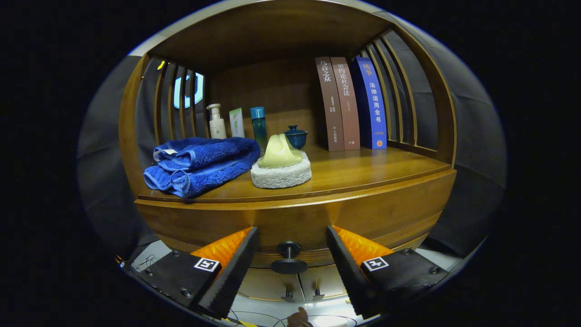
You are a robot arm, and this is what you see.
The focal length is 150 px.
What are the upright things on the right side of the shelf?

They are thick books with Chinese writing on their spines.

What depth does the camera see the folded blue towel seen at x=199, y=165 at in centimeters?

16.9 cm.

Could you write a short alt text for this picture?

A fisheye view of a gripper in front of a brown shelf holding a towel, bottles, books and other small items.

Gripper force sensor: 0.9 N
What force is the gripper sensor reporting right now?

The gripper force sensor reads 0.9 N.

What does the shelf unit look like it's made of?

Brown wood

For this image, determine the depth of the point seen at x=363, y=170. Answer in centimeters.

18.3 cm.

